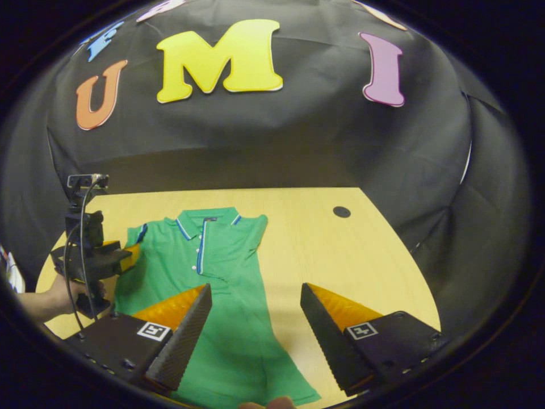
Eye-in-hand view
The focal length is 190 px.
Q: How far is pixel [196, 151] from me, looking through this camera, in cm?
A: 46.4
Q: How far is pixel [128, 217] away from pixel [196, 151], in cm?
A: 32.3
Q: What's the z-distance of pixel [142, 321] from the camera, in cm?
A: 5.8
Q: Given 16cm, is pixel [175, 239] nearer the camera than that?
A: no
